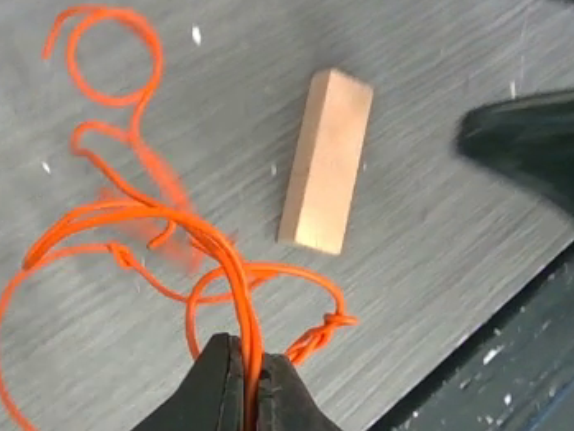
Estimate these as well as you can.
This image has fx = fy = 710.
how much further back is the surface at [369, 366] compared to the surface at [56, 417]
Round it. Spell it out.
Answer: eight centimetres
What's the distance to the surface at [175, 27] from the camera position? Round it. Spell it out.
Answer: twenty-eight centimetres
Tell me which of the surface at [551, 7] and the surface at [303, 275] is more distant from the lens.
Answer: the surface at [551, 7]
What distance is there between the surface at [390, 183] and the surface at [551, 7]? Round it. Spell it out.
Answer: sixteen centimetres
